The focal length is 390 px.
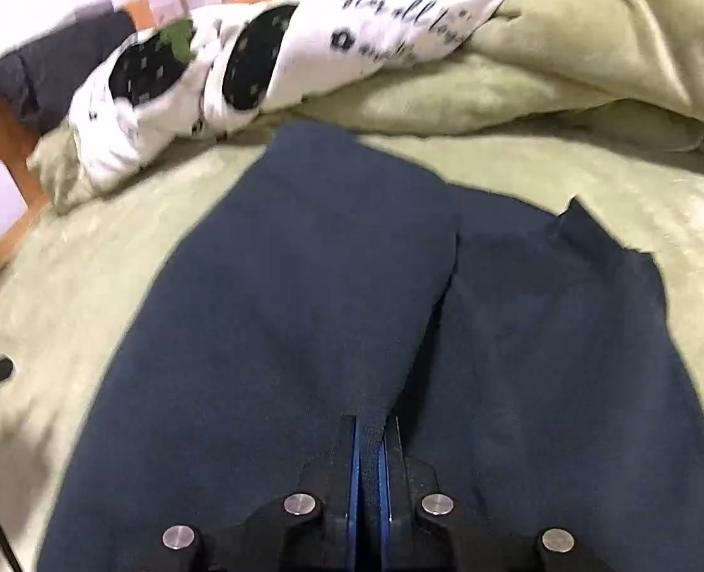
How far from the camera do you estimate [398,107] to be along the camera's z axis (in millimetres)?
406

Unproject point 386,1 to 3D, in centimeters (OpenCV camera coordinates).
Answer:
(3.2, -31.0, 33.6)

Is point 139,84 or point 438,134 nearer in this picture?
point 438,134

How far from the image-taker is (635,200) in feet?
0.889

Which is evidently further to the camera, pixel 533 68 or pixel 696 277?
pixel 533 68

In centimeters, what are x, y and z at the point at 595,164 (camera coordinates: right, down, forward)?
(24.0, -12.9, 32.1)

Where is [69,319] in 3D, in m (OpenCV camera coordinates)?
(-0.302, 0.026, 0.333)

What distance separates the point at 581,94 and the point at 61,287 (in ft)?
2.101

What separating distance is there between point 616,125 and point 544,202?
194 mm

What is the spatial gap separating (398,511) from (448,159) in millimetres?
353

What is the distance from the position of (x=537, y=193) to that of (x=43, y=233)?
0.823m

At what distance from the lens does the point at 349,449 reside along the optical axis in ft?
0.321

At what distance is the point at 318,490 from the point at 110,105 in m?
0.666

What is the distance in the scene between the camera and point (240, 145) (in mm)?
547

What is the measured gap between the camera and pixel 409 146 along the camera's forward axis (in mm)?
408

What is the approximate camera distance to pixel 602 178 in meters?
0.301

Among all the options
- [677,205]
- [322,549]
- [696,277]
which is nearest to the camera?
[322,549]

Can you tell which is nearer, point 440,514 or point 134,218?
point 440,514

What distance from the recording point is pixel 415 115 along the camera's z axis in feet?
1.312

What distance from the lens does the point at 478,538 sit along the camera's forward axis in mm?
63

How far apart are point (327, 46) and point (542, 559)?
450mm

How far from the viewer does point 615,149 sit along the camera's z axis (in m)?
0.342

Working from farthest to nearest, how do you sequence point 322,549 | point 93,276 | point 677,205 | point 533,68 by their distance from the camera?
point 93,276 → point 533,68 → point 677,205 → point 322,549
